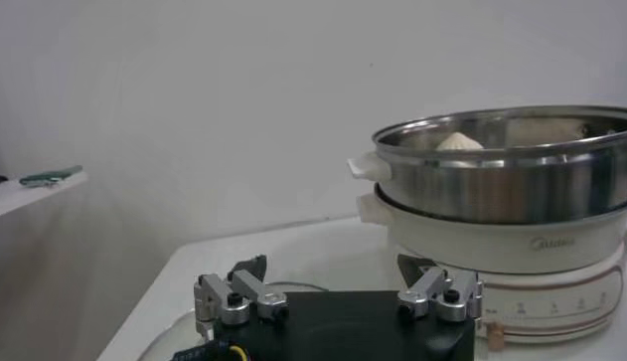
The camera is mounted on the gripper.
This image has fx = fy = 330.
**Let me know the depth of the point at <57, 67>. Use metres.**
0.631m from the camera.

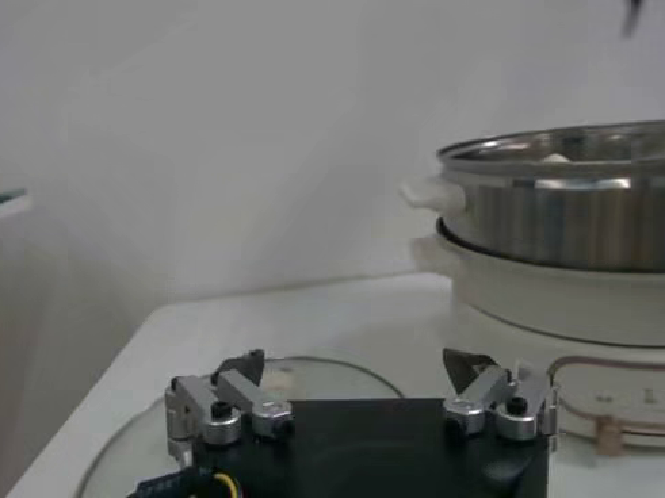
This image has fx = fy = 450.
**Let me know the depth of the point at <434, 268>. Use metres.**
0.402m from the camera.

